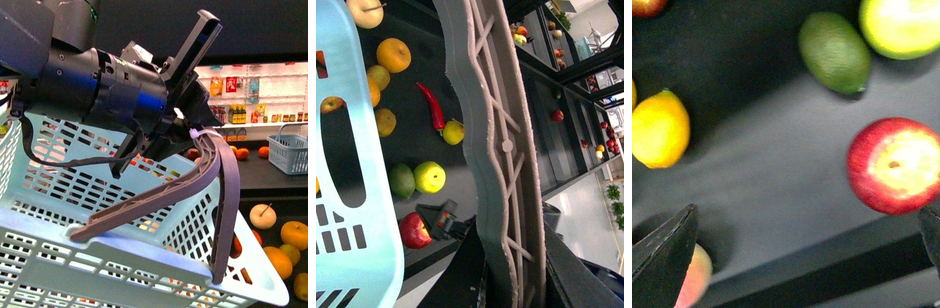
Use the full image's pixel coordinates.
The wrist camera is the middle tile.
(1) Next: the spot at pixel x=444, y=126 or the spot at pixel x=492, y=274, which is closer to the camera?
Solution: the spot at pixel x=492, y=274
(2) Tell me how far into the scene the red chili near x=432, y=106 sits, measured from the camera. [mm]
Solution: 721 mm
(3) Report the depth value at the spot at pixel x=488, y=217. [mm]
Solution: 67 mm
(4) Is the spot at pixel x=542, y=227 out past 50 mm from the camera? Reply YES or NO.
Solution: YES
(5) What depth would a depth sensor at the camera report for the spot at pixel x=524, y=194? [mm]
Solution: 72 mm
